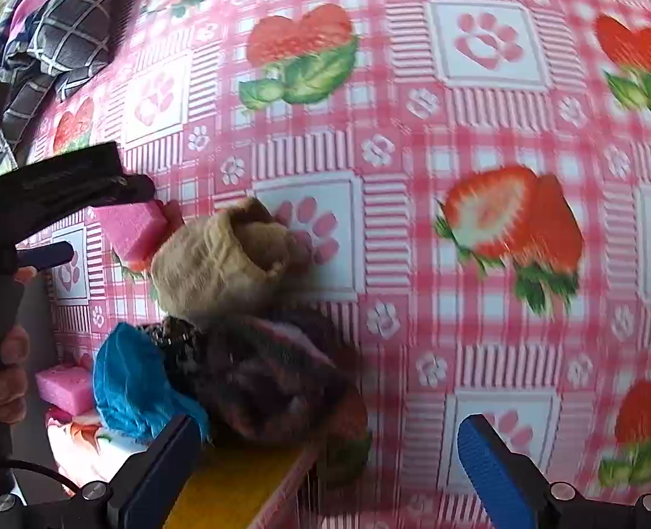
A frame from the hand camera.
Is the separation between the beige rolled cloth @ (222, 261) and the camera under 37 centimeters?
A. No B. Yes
B. Yes

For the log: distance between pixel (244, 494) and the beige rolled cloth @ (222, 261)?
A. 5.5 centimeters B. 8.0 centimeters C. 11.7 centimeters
C. 11.7 centimeters

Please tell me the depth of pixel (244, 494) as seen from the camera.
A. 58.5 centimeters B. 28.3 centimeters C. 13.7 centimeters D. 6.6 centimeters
C. 13.7 centimeters

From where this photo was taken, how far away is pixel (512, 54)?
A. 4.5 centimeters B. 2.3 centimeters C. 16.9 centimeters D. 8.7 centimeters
C. 16.9 centimeters

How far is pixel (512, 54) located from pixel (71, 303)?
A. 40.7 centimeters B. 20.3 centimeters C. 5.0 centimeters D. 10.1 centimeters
A. 40.7 centimeters

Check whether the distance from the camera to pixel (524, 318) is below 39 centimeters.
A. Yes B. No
A. Yes

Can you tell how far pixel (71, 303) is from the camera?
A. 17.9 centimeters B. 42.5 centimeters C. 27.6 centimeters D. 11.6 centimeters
C. 27.6 centimeters

